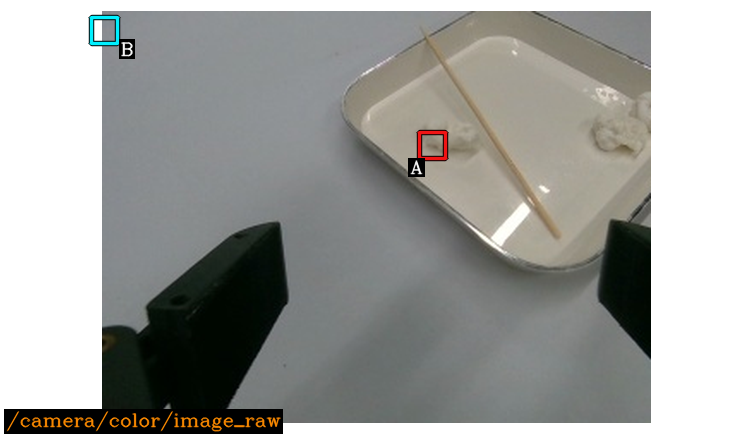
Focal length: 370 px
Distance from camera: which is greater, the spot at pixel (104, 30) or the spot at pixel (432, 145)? The spot at pixel (104, 30) is the farther one.
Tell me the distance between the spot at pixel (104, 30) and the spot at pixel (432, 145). Just about 25.9 cm.
